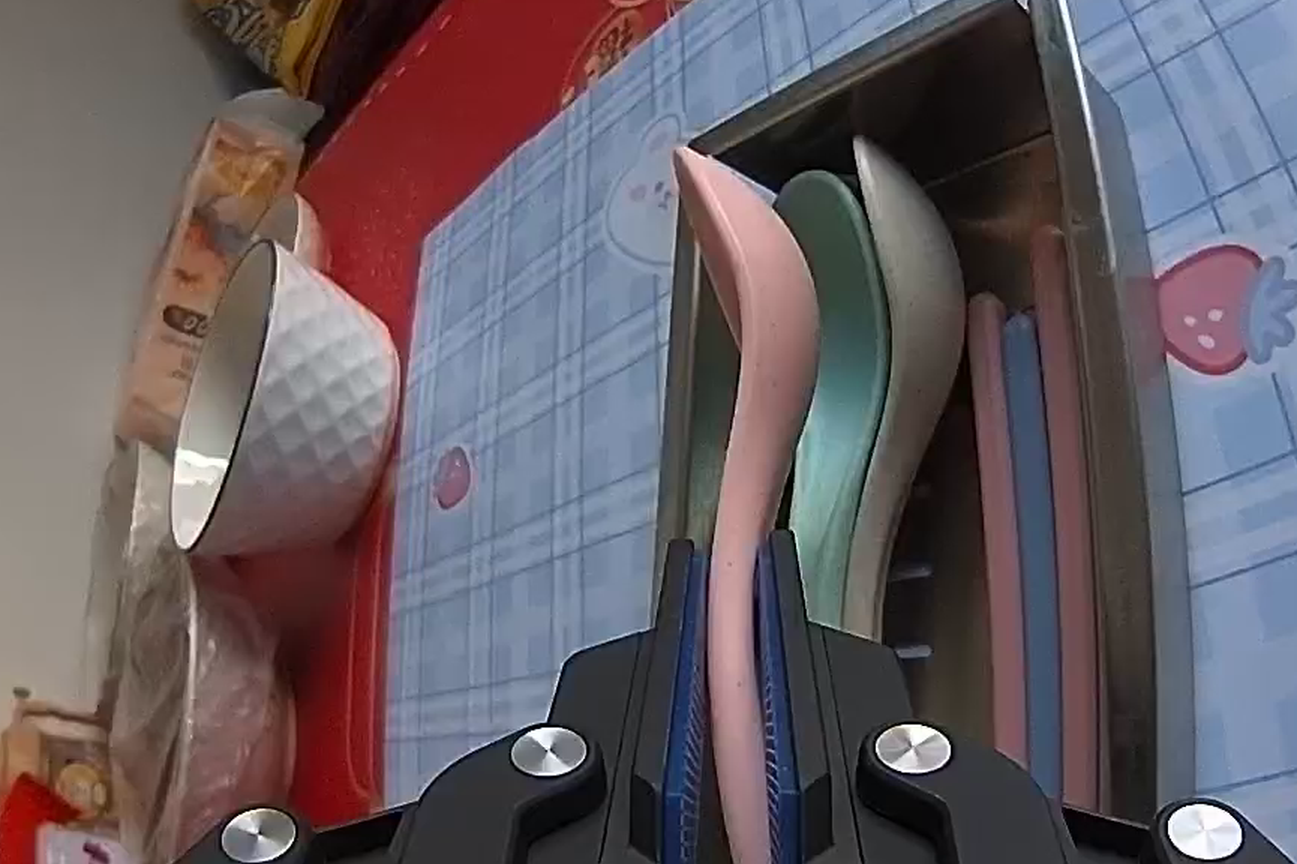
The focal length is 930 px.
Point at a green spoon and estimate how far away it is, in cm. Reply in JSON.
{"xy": [820, 212], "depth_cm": 18.5}
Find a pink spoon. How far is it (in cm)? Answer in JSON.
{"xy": [754, 266], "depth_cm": 13.7}
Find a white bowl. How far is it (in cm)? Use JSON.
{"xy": [288, 420], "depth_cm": 33.4}
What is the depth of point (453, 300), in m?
0.38
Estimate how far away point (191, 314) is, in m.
0.60
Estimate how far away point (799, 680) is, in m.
0.09
